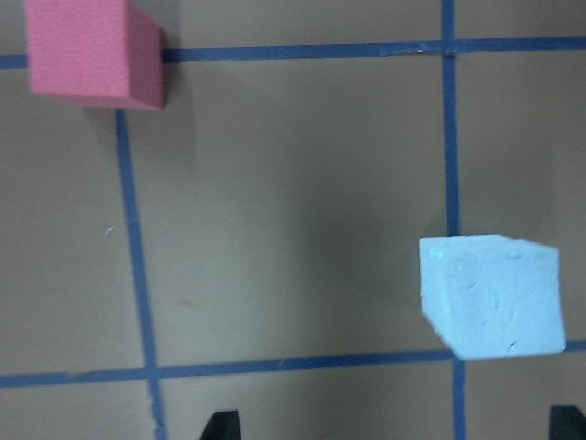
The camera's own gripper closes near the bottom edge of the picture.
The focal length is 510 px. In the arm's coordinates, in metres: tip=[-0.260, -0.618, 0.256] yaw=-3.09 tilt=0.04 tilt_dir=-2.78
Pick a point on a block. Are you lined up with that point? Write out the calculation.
Block: at (93, 43)
Spot straight below the gripper: (356, 277)
Offset right in the image: about -0.169 m
Offset up in the image: about 0.169 m
Image right, in the arm's axes = (cos(yaw), sin(yaw)) = (cos(-3.09), sin(-3.09)) = (-0.999, -0.052)
Image up, in the arm's axes = (-sin(yaw), cos(yaw)) = (0.052, -0.999)
Move = offset right * image right + offset up * image up = -0.169 * (-0.999, -0.052) + 0.169 * (0.052, -0.999) = (0.178, -0.160) m
New position = tip + move = (-0.260, -0.618) + (0.178, -0.160) = (-0.082, -0.778) m
Length of the move = sqrt(0.178^2 + (-0.160)^2) = 0.239 m
Lined up (within 0.02 m)? 0.239 >= 0.02, so no
